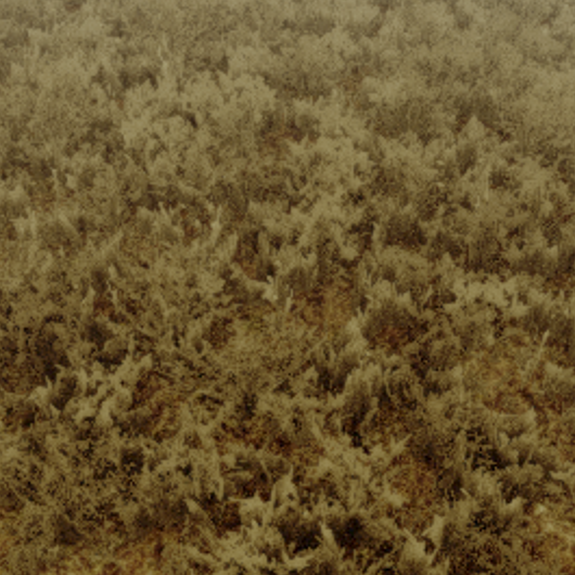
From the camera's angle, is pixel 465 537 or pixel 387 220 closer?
pixel 465 537

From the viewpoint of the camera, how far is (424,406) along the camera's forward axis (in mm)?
3681

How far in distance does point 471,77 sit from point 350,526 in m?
4.33

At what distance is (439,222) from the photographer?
494 centimetres

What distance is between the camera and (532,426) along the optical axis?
3.77m

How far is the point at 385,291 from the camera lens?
4.40 metres

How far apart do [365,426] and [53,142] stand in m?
3.19

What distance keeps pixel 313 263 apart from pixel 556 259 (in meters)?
1.76

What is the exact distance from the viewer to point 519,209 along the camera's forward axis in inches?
201

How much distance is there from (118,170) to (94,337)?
1.37 metres

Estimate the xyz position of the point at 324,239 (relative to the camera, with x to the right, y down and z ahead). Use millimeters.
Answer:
(281, -348, 4831)

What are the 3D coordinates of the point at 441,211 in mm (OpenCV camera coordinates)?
(1156, -569, 5021)

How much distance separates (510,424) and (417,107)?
3035 mm

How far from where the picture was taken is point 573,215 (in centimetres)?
508

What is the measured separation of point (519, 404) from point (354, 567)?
4.86 ft

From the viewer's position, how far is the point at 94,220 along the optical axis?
16.6ft

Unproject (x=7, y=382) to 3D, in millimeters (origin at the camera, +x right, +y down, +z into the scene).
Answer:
(-1495, 476, 4398)

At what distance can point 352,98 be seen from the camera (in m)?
6.54

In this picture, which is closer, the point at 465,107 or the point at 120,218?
the point at 120,218

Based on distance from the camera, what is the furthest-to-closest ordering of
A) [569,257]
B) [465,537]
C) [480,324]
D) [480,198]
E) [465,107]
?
1. [465,107]
2. [480,198]
3. [569,257]
4. [480,324]
5. [465,537]

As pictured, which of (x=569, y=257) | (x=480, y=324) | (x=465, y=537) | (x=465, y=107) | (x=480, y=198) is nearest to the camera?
(x=465, y=537)

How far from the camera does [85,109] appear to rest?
217 inches

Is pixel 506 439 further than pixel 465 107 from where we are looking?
No
